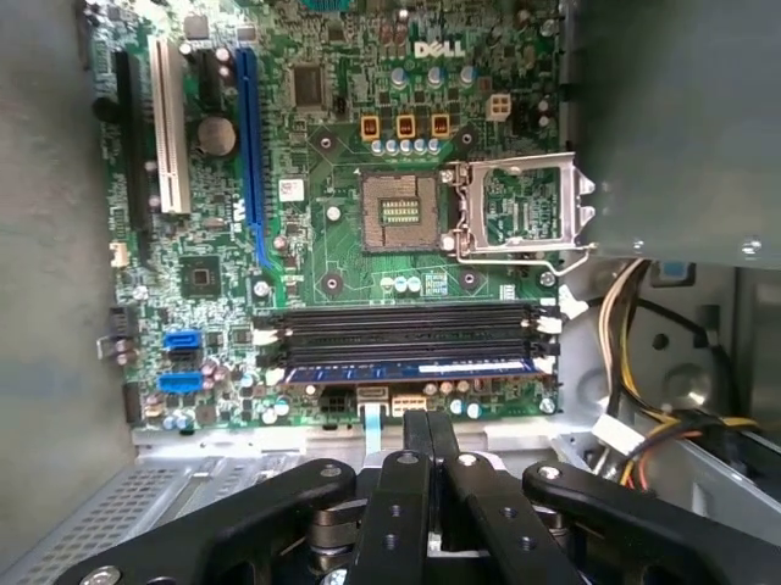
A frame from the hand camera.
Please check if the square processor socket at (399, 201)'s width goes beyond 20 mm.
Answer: Yes
